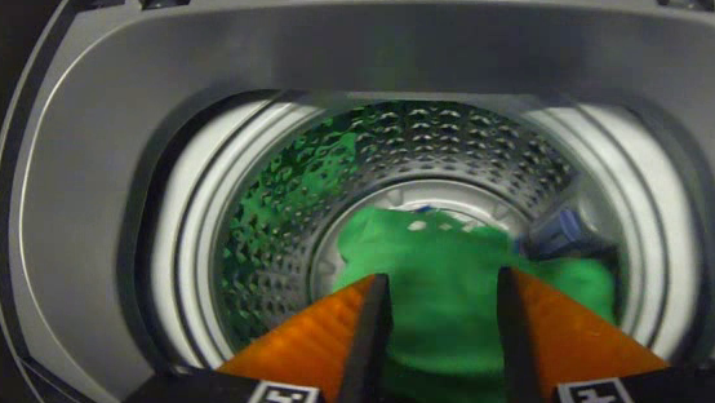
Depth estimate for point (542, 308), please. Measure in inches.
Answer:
4.6 inches
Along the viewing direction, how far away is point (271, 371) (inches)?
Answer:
3.8 inches
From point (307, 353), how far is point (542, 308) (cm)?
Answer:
7.0 centimeters
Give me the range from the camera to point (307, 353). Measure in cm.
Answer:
10.6 centimeters
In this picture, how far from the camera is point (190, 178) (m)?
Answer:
0.201 meters
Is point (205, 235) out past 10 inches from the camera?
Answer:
No
